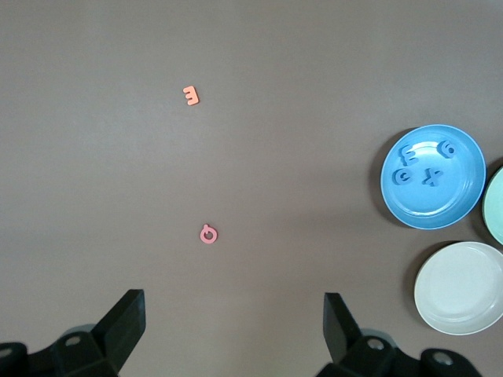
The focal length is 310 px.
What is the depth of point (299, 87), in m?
0.57
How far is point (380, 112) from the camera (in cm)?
57.3
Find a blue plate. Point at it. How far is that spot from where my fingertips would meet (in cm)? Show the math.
Where the fingertips would meet: at (234, 307), depth ≈ 16.4 cm
Blue plate: at (434, 168), depth ≈ 58.4 cm
Forward = object depth − fingertip depth = 58.4 − 16.4 = 42.0 cm
Right of the fingertips ≈ 35.8 cm
Down from the fingertips ≈ -10.8 cm
Straight-line distance = √(forward² + right² + down²) = √(42.0² + 35.8² + (-10.8)²) = 56.2 cm
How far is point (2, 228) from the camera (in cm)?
60.3
